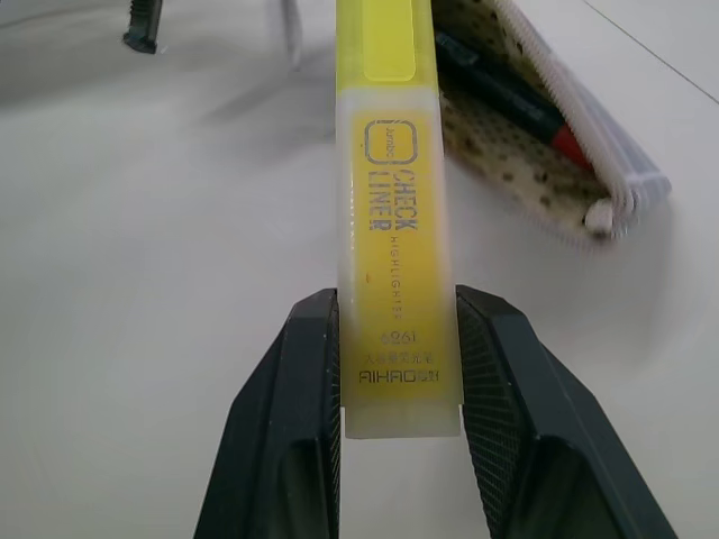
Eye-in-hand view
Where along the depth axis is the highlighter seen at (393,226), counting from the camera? 0.092 m
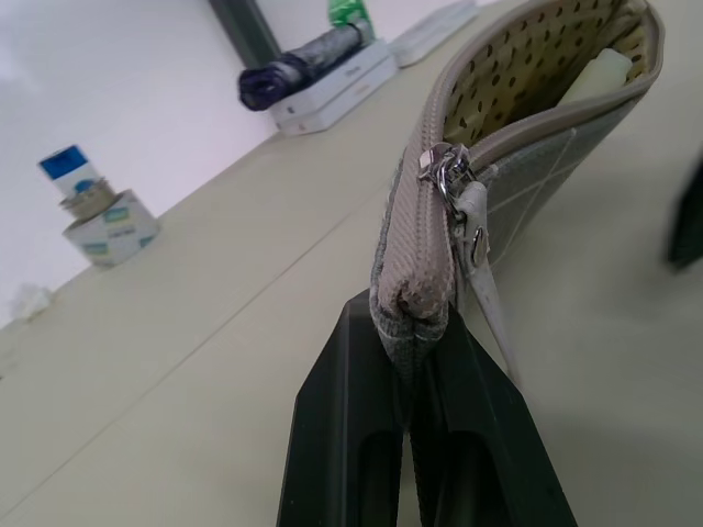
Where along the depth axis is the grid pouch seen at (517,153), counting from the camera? 0.100 m
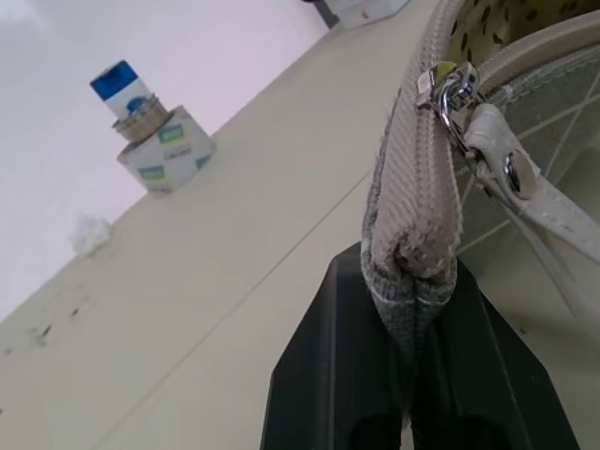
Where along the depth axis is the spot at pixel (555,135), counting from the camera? 0.130 m
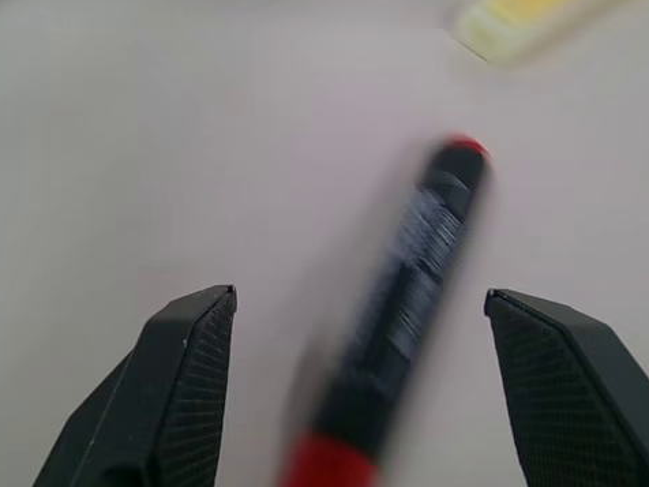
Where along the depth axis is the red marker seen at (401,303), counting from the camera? 0.130 m
